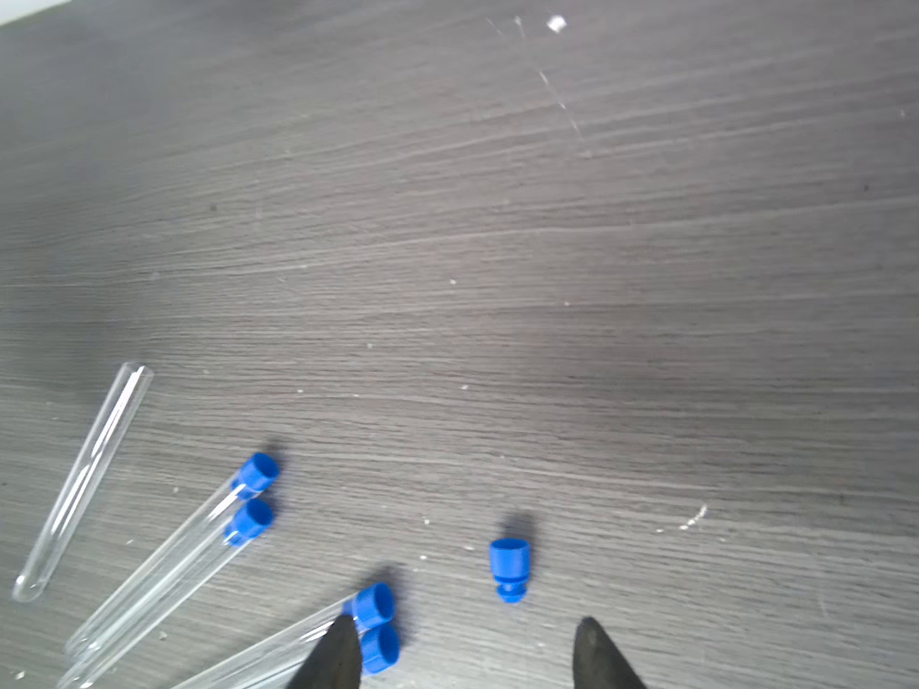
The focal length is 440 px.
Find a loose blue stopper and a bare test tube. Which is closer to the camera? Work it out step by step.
Loose blue stopper: at (511, 568), depth ≈ 17.0 cm
Bare test tube: at (81, 481), depth ≈ 27.9 cm
Compare the depths: 17.0 < 27.9
Closer: loose blue stopper
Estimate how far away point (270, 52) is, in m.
0.275
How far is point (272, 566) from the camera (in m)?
0.223
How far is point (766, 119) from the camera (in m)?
0.176
